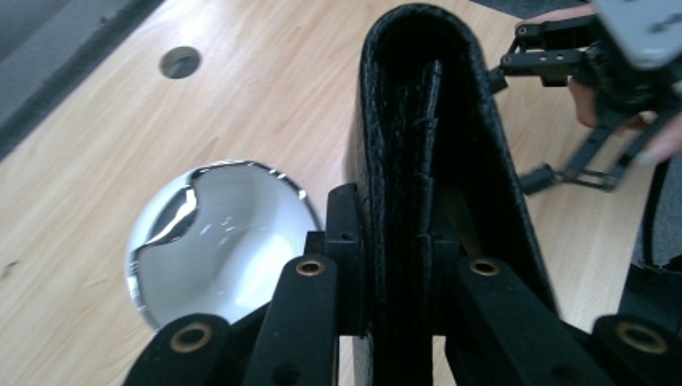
[INFO] range to the wallet at <419, 151>: 8.3 centimetres
[INFO] the spot at <50, 41> observed depth: 115.9 centimetres
[INFO] point-to-point distance the spot at <573, 18>–the spot at <137, 49>: 44.6 centimetres
[INFO] 3D distance between the spot at <473, 86> and the wallet at <419, 151>: 2.5 centimetres
[INFO] the spot at <473, 86> distance from viewpoint: 9.0 centimetres
[INFO] the spot at <282, 163> camera distance: 35.5 centimetres
[INFO] distance from camera to the spot at <573, 18>: 23.5 centimetres
[INFO] Distance (the spot at <391, 301>, the spot at <520, 31>): 26.0 centimetres
